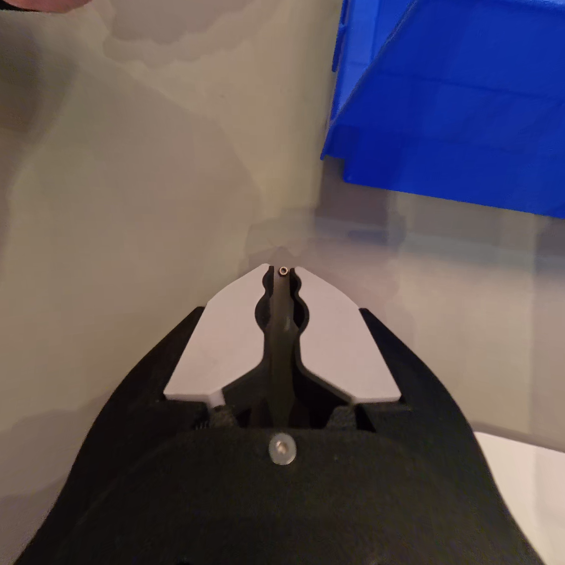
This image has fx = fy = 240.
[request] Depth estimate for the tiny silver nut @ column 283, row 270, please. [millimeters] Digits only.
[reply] 149
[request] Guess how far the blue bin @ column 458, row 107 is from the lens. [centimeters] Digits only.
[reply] 8.9
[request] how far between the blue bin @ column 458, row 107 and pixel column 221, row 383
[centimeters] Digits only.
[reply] 12.7
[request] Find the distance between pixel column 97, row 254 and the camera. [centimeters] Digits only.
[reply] 14.8
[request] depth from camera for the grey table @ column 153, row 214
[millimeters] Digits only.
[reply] 154
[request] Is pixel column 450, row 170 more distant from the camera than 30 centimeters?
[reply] No.
